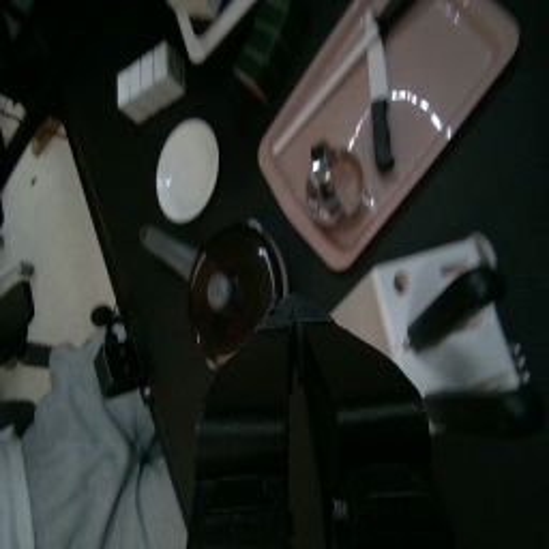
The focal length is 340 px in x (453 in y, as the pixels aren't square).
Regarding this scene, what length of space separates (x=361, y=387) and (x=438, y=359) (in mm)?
106

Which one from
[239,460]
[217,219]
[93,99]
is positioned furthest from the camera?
[93,99]

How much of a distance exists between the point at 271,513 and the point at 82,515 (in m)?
0.695

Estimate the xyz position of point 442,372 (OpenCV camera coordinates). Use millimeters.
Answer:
(81, 36, 164)

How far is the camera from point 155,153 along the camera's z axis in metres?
0.461

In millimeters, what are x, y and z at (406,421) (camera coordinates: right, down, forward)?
(28, 24, 72)

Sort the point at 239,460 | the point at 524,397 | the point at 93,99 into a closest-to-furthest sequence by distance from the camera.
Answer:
the point at 239,460 → the point at 524,397 → the point at 93,99

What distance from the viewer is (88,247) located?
1544 millimetres

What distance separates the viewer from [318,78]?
348mm

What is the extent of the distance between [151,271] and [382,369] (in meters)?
0.396

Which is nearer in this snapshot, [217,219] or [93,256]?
[217,219]

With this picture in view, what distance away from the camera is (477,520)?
244 millimetres

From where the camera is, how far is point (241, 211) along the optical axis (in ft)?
1.248

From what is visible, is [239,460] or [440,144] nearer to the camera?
[239,460]

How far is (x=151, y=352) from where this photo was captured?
16.32 inches

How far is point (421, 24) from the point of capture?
316 mm

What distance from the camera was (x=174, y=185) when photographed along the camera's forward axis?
0.420 meters

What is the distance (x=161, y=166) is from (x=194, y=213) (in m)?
0.081

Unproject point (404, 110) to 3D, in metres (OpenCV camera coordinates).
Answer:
(0.119, -0.113, 0.311)

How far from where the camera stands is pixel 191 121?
41.9 centimetres

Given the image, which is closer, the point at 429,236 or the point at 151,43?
the point at 429,236

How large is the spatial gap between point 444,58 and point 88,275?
1586mm

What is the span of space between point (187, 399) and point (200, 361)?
36mm
